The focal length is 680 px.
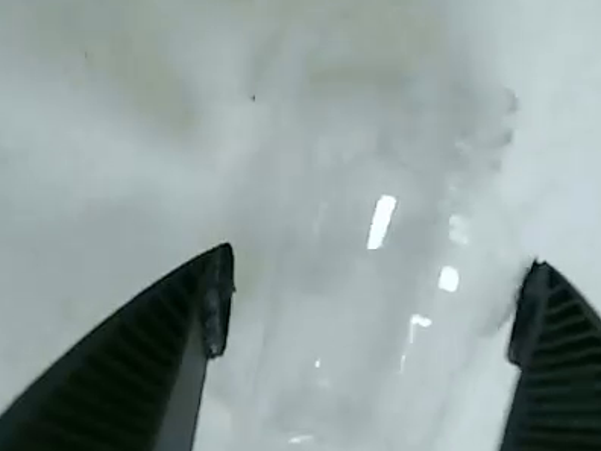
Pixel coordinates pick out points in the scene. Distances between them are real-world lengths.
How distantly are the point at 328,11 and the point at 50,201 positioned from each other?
72 mm

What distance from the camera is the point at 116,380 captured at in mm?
100

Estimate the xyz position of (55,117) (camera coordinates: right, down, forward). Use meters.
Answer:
(-0.050, -0.022, 0.138)

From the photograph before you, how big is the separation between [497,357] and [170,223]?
82 mm

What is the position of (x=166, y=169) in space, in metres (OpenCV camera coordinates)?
(-0.028, -0.012, 0.142)

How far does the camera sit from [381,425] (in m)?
0.17

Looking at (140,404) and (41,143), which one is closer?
(140,404)

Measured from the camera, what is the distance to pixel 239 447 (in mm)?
183

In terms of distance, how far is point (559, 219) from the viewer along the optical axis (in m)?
0.14

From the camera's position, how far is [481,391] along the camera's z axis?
0.17 metres

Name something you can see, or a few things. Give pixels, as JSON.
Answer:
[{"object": "clear bottle", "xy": [361, 353]}]

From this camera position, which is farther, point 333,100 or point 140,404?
point 333,100

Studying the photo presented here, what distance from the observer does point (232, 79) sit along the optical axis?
13.2cm

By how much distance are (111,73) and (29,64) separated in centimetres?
1.6

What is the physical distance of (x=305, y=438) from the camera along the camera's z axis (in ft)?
0.57

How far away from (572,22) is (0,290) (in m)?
0.13

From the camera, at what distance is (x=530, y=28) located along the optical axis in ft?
0.41
